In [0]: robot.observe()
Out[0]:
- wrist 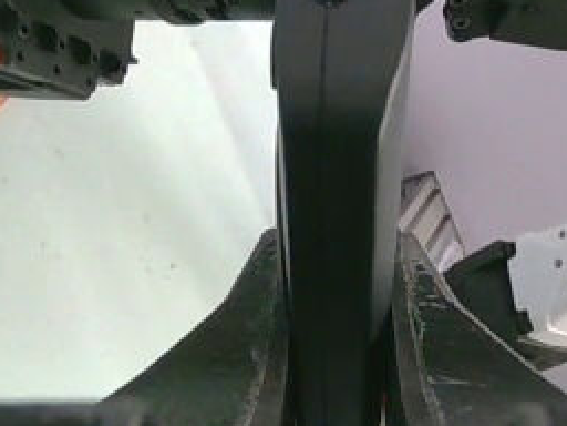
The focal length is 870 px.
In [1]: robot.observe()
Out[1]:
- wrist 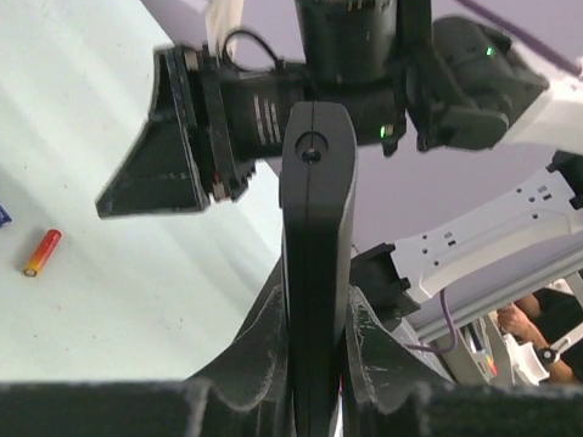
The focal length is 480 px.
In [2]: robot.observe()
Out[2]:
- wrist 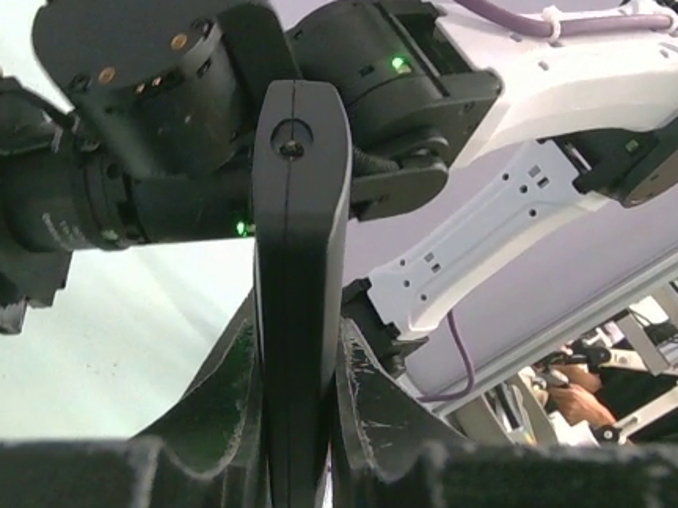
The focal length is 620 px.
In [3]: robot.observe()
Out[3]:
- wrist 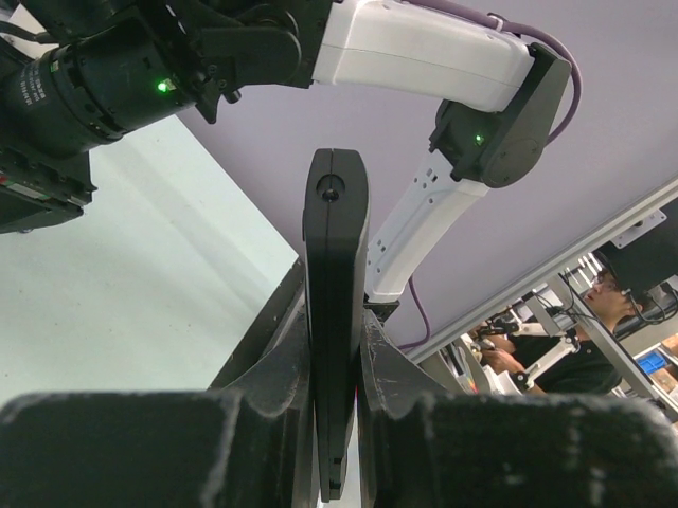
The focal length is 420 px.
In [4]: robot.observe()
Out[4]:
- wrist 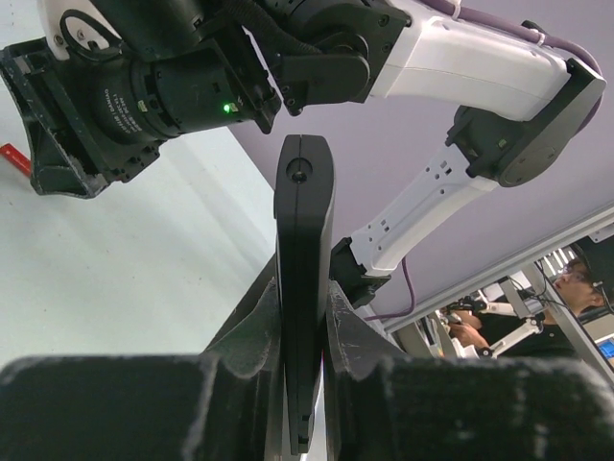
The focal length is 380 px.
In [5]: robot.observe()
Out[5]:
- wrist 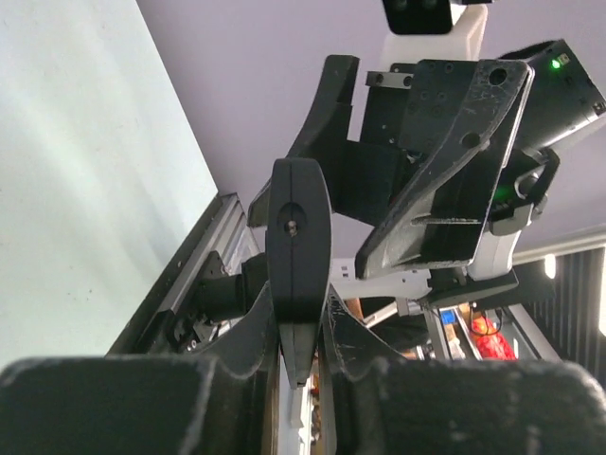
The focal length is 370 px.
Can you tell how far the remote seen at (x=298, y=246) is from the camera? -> 0.088 meters
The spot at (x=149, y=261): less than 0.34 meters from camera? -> no
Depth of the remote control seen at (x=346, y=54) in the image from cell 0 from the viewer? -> 0.084 meters
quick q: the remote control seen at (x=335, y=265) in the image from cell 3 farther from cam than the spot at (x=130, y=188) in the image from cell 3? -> no
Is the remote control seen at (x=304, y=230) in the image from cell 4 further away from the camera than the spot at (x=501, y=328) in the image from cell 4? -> no
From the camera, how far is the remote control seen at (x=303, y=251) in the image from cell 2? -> 0.088 meters
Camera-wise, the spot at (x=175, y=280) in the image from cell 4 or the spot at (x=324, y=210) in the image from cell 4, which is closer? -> the spot at (x=324, y=210) in the image from cell 4
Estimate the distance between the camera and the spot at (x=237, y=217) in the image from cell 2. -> 0.244 meters
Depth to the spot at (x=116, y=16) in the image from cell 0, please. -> 0.283 meters
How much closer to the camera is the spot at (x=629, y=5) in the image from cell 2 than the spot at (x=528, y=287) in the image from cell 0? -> 0.149 meters
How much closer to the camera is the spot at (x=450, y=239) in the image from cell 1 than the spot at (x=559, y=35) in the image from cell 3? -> 0.211 meters
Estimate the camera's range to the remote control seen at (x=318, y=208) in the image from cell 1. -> 0.083 meters
